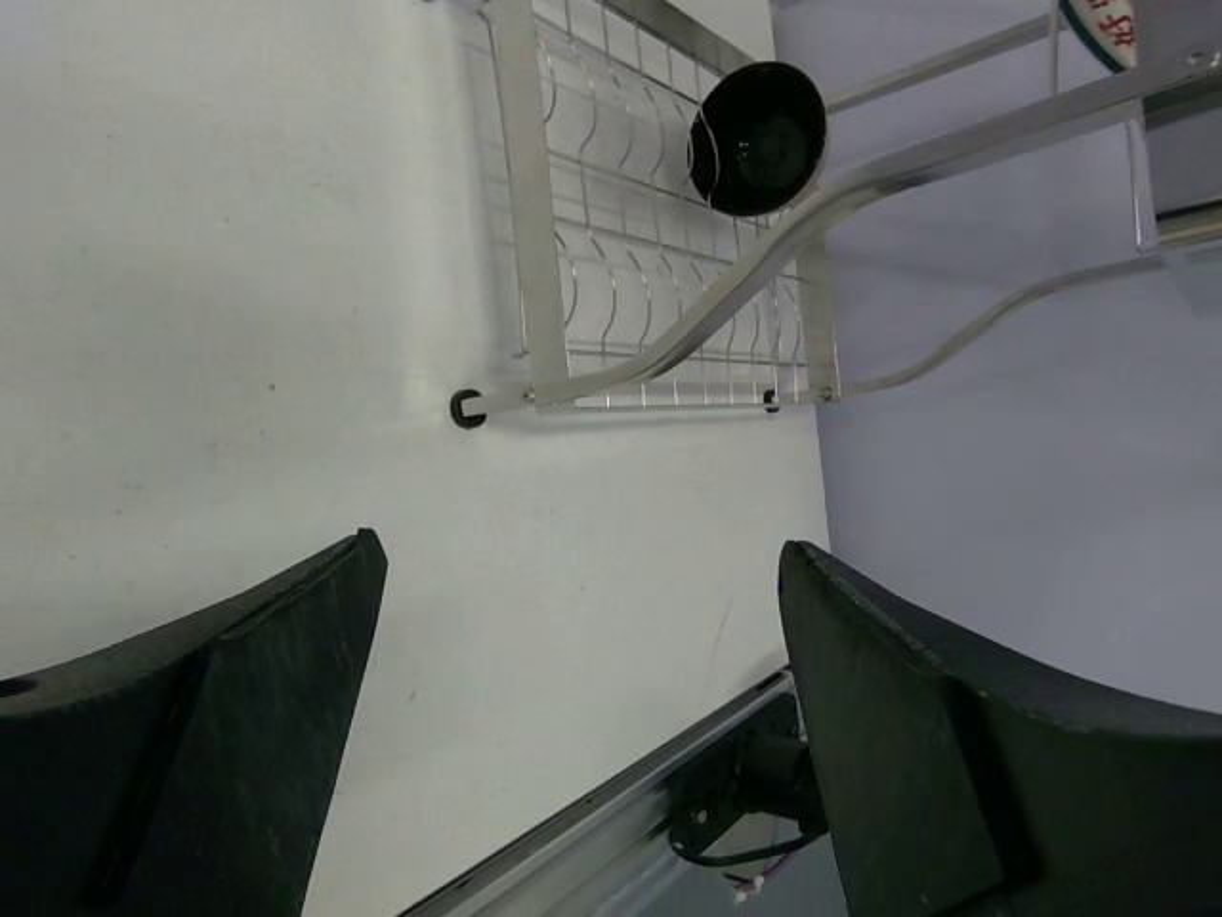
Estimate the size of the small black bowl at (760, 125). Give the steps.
Real span ≈ 11.1 cm
Edge pixels: (758, 63), (758, 214)
Span in the image = 214 - 63 = 151 px
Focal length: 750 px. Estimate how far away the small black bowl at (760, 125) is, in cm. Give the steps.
Distance = focal length * real span / span in the image = 750 * 11.1 / 151 = 55.1 cm
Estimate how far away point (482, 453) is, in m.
0.459
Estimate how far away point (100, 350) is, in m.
0.307
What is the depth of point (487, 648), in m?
0.452
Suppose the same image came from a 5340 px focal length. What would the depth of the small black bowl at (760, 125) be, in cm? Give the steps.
Distance = focal length * real span / span in the image = 5340 * 11.1 / 151 = 392.5 cm
